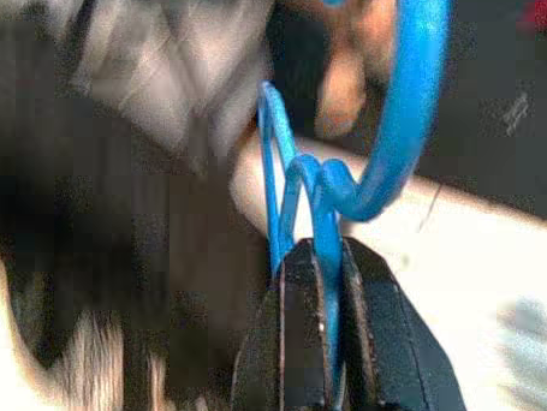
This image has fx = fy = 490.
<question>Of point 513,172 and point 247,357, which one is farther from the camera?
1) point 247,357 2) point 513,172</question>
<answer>2) point 513,172</answer>
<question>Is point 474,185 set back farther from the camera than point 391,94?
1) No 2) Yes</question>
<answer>2) Yes</answer>
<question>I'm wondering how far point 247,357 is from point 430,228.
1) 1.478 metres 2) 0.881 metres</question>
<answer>2) 0.881 metres</answer>
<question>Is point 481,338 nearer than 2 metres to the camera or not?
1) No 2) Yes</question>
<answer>2) Yes</answer>
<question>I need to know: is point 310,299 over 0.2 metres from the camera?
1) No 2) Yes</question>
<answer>1) No</answer>
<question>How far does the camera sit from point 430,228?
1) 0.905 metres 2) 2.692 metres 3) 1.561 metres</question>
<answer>1) 0.905 metres</answer>
